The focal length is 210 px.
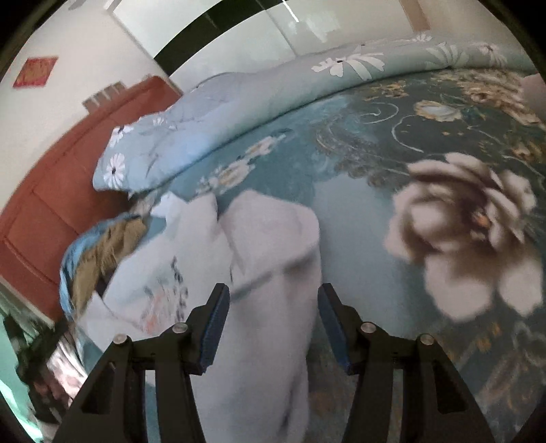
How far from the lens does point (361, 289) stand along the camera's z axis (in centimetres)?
12.8

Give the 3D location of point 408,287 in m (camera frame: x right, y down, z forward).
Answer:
(0.087, 0.035, 0.109)

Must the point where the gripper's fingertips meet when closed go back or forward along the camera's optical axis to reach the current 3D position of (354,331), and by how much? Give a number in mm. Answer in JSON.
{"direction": "back", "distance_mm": 55}

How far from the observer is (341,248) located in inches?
6.20

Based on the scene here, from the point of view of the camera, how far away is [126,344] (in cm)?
6.0

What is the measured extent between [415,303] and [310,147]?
25.0cm

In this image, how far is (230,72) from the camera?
1197mm

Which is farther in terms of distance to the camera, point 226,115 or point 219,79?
point 219,79

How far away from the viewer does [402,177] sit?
0.16m

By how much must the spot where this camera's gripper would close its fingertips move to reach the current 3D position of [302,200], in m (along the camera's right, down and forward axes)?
(0.032, -0.071, 0.091)

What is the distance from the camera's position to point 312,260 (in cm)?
15.4

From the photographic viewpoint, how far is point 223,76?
3.779 ft

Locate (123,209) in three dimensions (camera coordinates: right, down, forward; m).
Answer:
(-0.780, -0.124, 0.887)

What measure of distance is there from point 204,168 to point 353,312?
1.692 ft

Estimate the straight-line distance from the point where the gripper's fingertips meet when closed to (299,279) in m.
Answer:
0.03

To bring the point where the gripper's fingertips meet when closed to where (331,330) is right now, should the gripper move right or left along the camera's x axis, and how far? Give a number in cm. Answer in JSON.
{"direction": "right", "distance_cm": 2.6}

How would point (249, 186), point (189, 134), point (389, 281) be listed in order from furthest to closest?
point (189, 134) > point (249, 186) > point (389, 281)

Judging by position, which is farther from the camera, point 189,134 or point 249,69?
point 249,69

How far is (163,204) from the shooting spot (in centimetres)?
49.7

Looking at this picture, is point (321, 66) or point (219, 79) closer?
point (321, 66)

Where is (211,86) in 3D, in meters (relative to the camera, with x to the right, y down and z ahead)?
(-0.379, -0.910, 1.023)

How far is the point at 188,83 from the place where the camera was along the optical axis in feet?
4.74

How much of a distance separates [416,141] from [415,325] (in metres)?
0.19

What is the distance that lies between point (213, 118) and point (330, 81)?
39.4 cm

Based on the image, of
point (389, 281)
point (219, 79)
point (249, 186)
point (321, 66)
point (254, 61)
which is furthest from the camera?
point (254, 61)

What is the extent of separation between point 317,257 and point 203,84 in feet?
4.80

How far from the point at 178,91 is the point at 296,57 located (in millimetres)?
1094
